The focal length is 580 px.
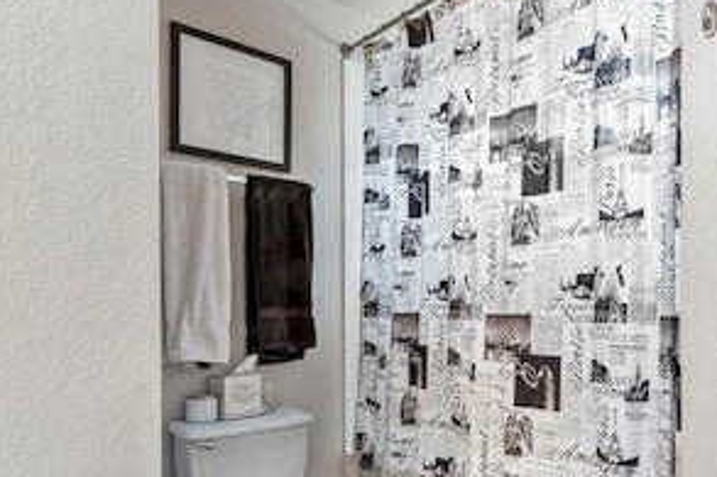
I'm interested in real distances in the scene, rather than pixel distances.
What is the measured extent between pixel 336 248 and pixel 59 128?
4.45 feet

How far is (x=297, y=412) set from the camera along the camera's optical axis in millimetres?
2046

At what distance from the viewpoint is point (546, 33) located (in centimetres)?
166

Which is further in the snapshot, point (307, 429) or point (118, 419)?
point (307, 429)

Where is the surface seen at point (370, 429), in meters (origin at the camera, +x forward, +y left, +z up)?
(2.15, -0.06, -0.75)

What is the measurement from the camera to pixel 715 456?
1.05 metres

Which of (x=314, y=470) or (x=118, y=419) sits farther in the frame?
(x=314, y=470)

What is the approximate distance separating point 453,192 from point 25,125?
46.9 inches

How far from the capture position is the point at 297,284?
7.01 ft

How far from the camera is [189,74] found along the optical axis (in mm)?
2125

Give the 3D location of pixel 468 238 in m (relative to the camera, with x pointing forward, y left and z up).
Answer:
(1.82, -0.36, -0.02)

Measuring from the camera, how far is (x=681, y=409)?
1.18m

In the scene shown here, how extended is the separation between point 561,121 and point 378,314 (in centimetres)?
99

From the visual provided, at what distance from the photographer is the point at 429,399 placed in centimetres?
192

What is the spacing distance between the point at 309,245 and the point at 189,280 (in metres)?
0.45

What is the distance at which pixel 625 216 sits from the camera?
1.37 meters

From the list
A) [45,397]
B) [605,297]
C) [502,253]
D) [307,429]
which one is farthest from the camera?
[307,429]

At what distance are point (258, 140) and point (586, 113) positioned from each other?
3.86ft

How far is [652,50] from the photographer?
1.38 metres

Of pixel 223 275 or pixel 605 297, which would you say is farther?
pixel 223 275

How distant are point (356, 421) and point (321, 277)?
591 mm

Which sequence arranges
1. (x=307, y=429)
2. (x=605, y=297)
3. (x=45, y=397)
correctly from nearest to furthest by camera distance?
1. (x=45, y=397)
2. (x=605, y=297)
3. (x=307, y=429)

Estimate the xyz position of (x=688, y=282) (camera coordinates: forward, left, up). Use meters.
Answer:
(1.16, -0.70, -0.10)
